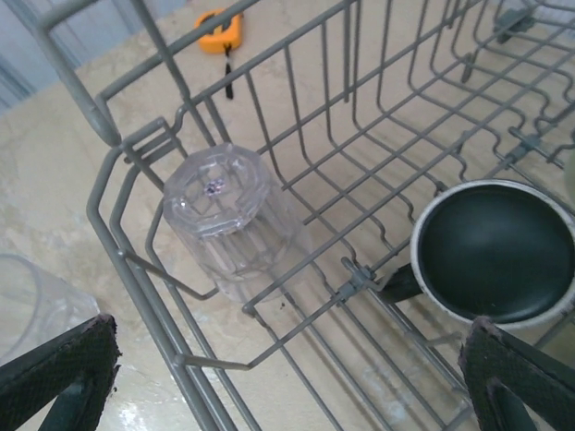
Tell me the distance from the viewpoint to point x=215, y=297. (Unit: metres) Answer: 0.320m
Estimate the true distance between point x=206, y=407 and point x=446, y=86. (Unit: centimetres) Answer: 38.5cm
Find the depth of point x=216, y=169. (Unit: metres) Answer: 0.219m
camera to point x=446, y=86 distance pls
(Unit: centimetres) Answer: 39.0cm
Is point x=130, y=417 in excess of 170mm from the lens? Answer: Yes
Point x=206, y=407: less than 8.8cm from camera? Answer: No
